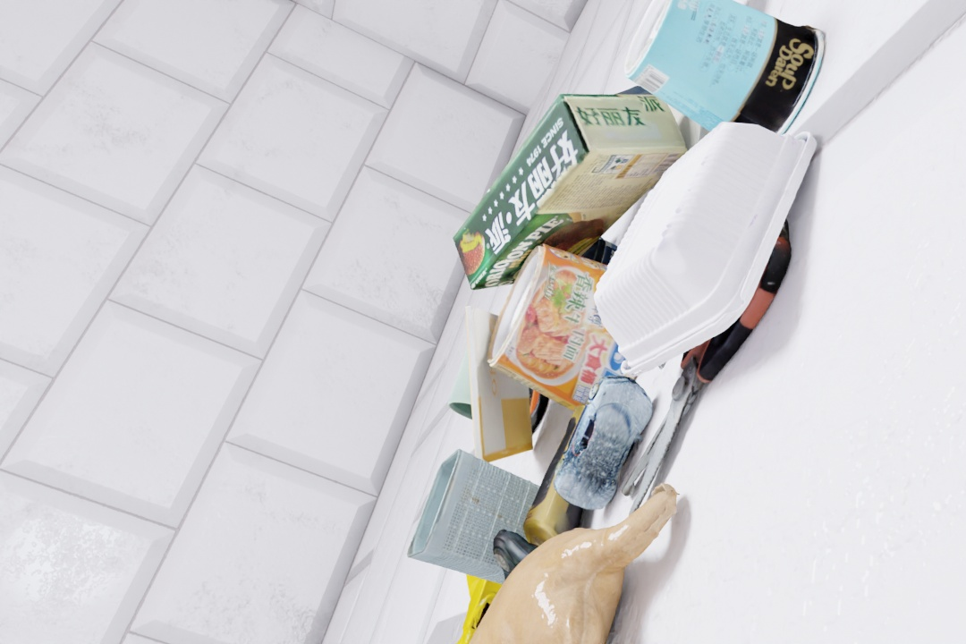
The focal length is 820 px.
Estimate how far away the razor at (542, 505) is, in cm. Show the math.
Edge pixels: (581, 415), (494, 553)
Physical span across the line of sight ≈ 13.3 cm
Span in the image = √((581 - 494)² + (553 - 415)²) = 163 px
Depth = focal length · physical span / span in the image = 820 · 13.3 / 163 = 66.9 cm
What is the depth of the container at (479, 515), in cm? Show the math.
Edge pixels: (491, 464), (451, 570)
Physical span across the line of sight ≈ 9.9 cm
Span in the image = √((491 - 451)² + (570 - 464)²) = 113 px
Depth = focal length · physical span / span in the image = 820 · 9.9 / 113 = 71.8 cm
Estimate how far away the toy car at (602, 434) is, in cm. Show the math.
Edge pixels: (632, 379), (574, 506)
Physical span across the line of sight ≈ 10.5 cm
Span in the image = √((632 - 574)² + (506 - 379)²) = 140 px
Depth = focal length · physical span / span in the image = 820 · 10.5 / 140 = 61.5 cm
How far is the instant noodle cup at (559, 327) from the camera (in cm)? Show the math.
Edge pixels: (592, 259), (528, 388)
Physical span across the line of sight ≈ 13.1 cm
Span in the image = √((592 - 528)² + (388 - 259)²) = 144 px
Depth = focal length · physical span / span in the image = 820 · 13.1 / 144 = 74.6 cm
